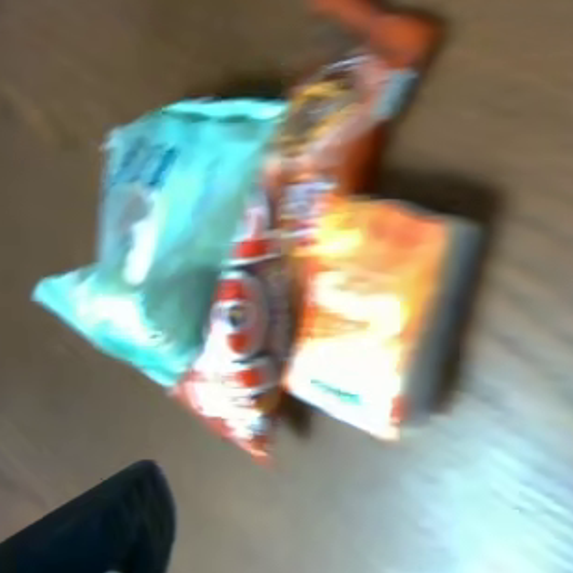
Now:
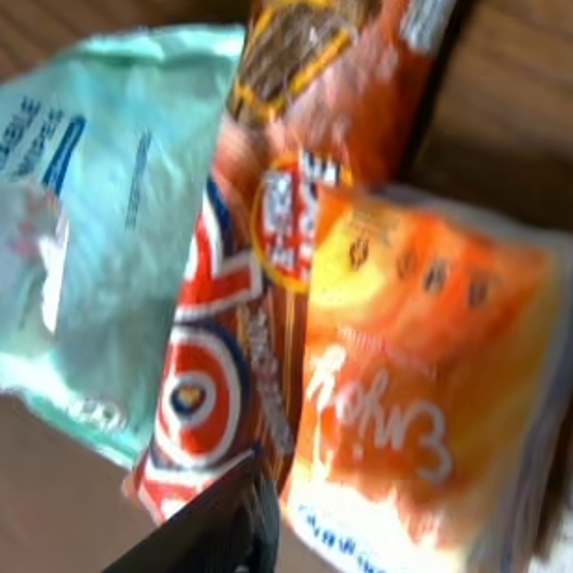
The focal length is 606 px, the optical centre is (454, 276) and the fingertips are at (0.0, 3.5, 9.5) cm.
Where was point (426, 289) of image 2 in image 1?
[385, 241]
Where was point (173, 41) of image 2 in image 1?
[229, 108]
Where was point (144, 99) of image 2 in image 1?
[212, 140]
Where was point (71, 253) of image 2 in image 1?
[160, 229]
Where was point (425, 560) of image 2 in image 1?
[384, 378]
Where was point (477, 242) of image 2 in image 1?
[410, 217]
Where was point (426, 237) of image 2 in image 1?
[384, 214]
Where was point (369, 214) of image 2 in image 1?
[354, 205]
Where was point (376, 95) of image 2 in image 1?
[357, 144]
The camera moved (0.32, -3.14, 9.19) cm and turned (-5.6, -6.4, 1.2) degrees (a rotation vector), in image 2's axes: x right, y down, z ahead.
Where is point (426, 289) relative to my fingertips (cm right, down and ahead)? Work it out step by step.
Match in image 1: (385, 241)
Lens distortion: small
Without the rotation = (385, 241) rotated by (5.6, 6.4, -1.2) degrees = (451, 182)
Disparity in y = 182 - 289 = -107 px
Pixels from centre = 182 - 276 = -94 px
Depth = (focal length * move down - pixels from centre * move ahead) / disparity = (606 * (-3.14) - (-94) * 9.19) / (-107) = (-1902.84 - (-863.86)) / (-107) = -1038.98 / (-107) = 9.7 cm
Right of the camera = (x - centre x) * depth / focal length = (426 - 454) * 9.7 / 606 = -0.4 cm
Down from the camera = (y - centre y) * depth / focal length = (289 - 276) * 9.7 / 606 = 0.2 cm
Offset = (right, down, depth) - fingertips = (-0.4, 0.2, 9.7) - (0.0, 3.5, 9.5) = (-0.4, -3.3, 0.2) cm
Between the fingers? no
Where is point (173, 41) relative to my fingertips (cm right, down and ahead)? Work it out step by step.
Match in image 1: (229, 108)
Lens distortion: small
Without the rotation = (229, 108) rotated by (5.6, 6.4, -1.2) degrees = (293, 53)
Disparity in x = 293 - 173 = 120 px
Pixels from centre = 293 - 454 = -161 px
Depth = (focal length * move right - pixels from centre * move ahead) / disparity = (606 * 0.32 - (-161) * 9.19) / 120 = (193.92 - (-1479.59)) / 120 = 1673.51 / 120 = 13.9 cm
Right of the camera = (x - centre x) * depth / focal length = (173 - 454) * 13.9 / 606 = -6.4 cm
Down from the camera = (y - centre y) * depth / focal length = (41 - 276) * 13.9 / 606 = -5.4 cm
Offset = (right, down, depth) - fingertips = (-6.4, -5.4, 13.9) - (0.0, 3.5, 9.5) = (-6.4, -8.9, 4.4) cm
Between the fingers? no
